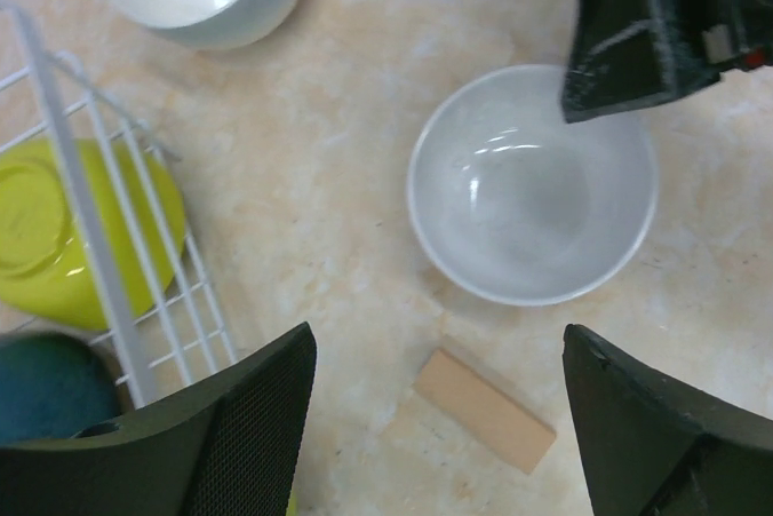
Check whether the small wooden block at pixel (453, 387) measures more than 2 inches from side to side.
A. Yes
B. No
B
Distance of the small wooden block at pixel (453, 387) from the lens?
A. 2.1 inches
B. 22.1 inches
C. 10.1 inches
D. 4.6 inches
C
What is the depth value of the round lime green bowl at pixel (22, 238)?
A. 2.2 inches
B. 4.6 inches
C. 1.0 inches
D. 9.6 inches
D
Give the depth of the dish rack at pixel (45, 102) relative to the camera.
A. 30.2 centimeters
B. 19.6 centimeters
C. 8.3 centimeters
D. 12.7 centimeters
B
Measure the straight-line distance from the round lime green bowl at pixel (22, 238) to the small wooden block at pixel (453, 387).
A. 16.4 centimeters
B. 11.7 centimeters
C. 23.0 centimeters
C
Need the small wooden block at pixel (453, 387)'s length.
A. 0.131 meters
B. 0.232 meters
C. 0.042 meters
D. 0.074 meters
D
